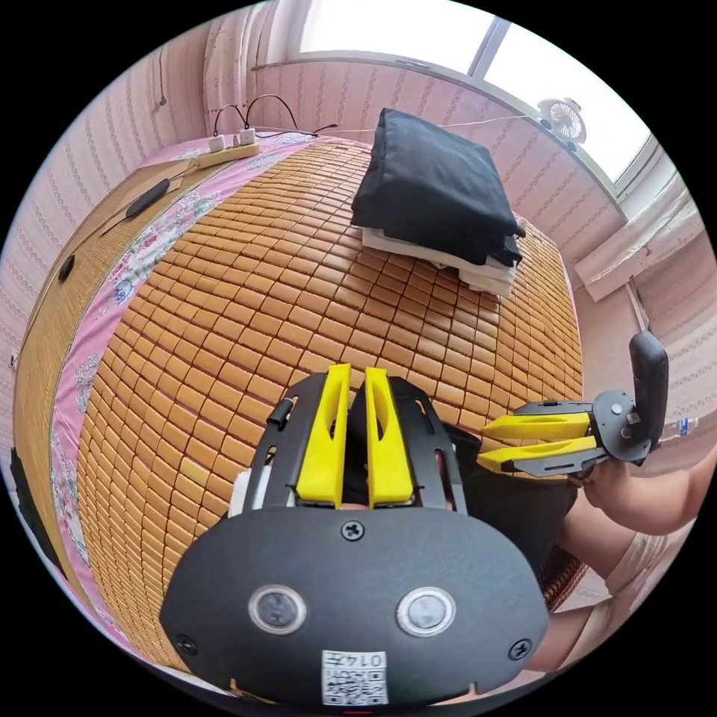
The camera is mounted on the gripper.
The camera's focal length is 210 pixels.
Operator: What is the depth value of pixel column 279, row 494? (Unit: cm)
Robot: About 5.7 centimetres from the camera.
Operator: Give me the depth of pixel column 275, row 343. (Unit: cm)
Robot: That's 22.2 centimetres.
Operator: Check whether the distance from the camera to pixel column 323, row 264 is below 57 centimetres.
Robot: Yes.
Operator: Of the two, pixel column 311, row 225 and pixel column 273, row 330, which one is farther back?
Robot: Pixel column 311, row 225 is further away.
Operator: Range to pixel column 476, row 289? (Unit: cm)
Robot: About 28.2 centimetres.
Operator: How far does the camera sit from pixel column 299, row 252? (Unit: cm)
Robot: I'd say 26.1 centimetres.
